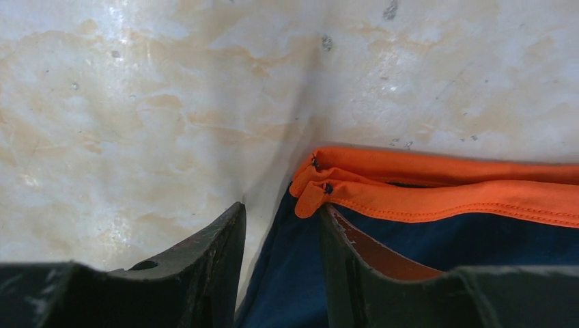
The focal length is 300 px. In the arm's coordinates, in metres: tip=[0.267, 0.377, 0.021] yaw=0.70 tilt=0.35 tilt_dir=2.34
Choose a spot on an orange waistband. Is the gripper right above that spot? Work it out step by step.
Orange waistband: at (344, 175)
Going straight down, the gripper lands at: (281, 205)
Offset right in the picture ~ 0.029 m
Offset up in the picture ~ 0.021 m
Picture right, in the arm's axes = (cos(yaw), sin(yaw)) = (cos(0.70), sin(0.70)) = (0.765, 0.644)
Picture up, in the arm's axes = (-sin(yaw), cos(yaw)) = (-0.644, 0.765)
Move = offset right * picture right + offset up * picture up = 0.029 * (0.765, 0.644) + 0.021 * (-0.644, 0.765) = (0.009, 0.035) m
New position = tip + move = (0.267, 0.377) + (0.009, 0.035) = (0.276, 0.412) m
Length of the move = sqrt(0.009**2 + 0.035**2) = 0.036 m
Lined up (within 0.02 m)? 0.036 >= 0.02, so no
